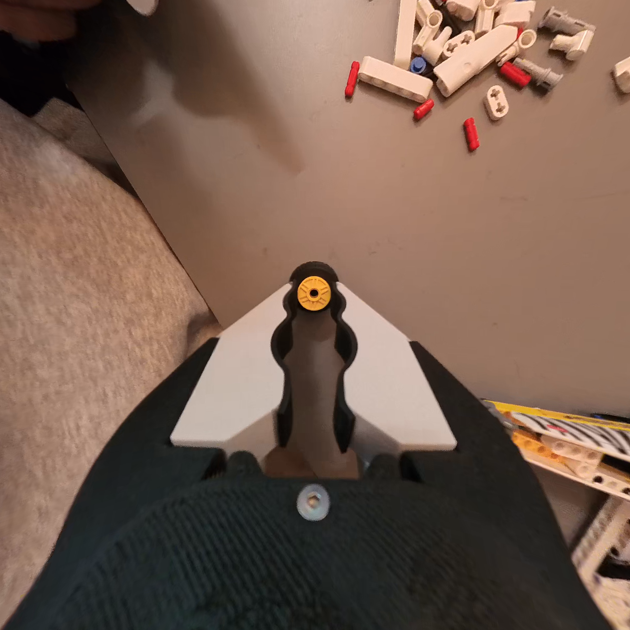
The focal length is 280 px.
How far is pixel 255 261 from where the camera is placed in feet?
0.586

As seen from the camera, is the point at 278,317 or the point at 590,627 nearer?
the point at 590,627

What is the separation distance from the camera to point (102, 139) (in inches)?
6.77

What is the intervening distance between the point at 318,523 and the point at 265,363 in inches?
1.77

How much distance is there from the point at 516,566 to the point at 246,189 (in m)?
0.186

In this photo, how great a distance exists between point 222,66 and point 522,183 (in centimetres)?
18.1

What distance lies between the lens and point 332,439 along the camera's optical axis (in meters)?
0.199

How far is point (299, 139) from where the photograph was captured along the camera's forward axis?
16.1cm

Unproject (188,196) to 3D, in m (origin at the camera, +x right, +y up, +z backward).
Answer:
(-0.080, 0.075, -0.175)

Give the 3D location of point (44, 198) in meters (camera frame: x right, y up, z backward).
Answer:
(-0.160, 0.069, -0.164)

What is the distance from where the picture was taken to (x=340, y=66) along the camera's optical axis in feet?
0.493

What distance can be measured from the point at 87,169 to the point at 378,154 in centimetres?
18.3

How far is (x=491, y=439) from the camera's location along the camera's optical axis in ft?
0.213

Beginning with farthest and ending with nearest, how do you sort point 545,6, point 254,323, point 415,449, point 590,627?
point 545,6, point 254,323, point 415,449, point 590,627

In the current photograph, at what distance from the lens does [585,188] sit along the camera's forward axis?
150mm

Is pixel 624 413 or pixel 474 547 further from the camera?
pixel 624 413

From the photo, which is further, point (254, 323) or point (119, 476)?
point (254, 323)

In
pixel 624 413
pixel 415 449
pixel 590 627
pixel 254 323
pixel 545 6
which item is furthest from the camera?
pixel 624 413

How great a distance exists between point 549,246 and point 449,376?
0.441 feet

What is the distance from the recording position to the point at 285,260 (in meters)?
0.177

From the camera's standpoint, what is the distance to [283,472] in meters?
0.214

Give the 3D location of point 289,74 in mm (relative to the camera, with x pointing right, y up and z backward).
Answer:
(-15, 135, -154)

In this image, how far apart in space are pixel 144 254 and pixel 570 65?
0.255m
